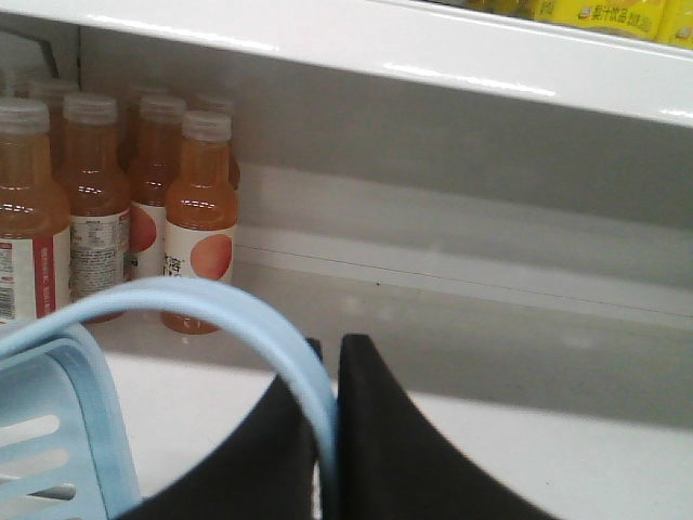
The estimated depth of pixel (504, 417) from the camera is 46 centimetres.
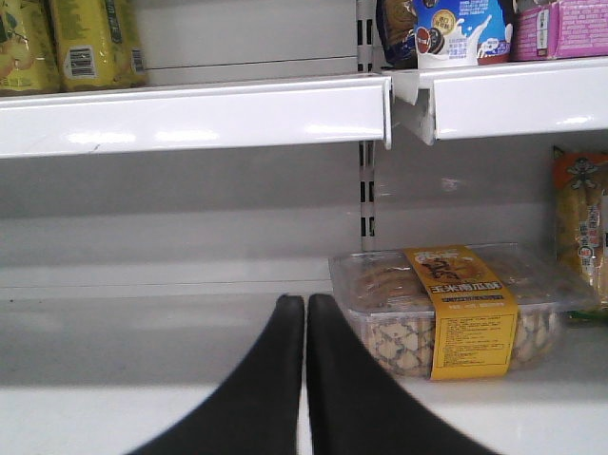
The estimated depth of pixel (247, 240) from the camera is 65 centimetres.
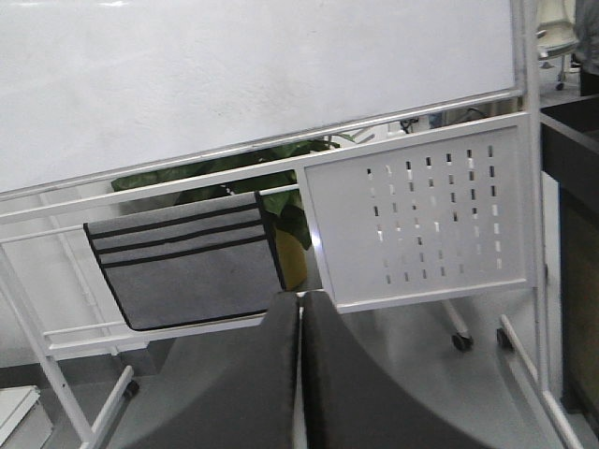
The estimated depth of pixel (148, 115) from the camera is 91 centimetres.
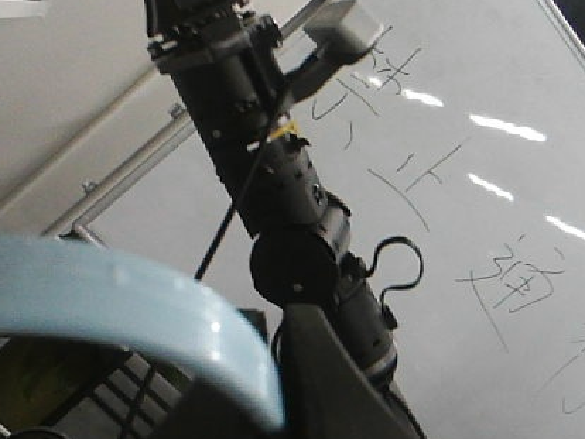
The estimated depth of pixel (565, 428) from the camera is 143 centimetres.
